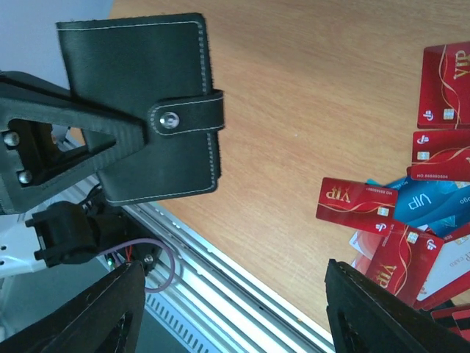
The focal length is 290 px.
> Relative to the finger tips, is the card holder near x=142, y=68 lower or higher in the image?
The card holder near x=142, y=68 is higher in the image.
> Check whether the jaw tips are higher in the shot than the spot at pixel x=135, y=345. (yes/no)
Yes.
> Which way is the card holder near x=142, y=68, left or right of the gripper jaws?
Left.
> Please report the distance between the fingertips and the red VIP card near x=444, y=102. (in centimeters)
Close to 32.6 cm.
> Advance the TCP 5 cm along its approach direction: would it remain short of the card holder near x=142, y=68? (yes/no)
yes
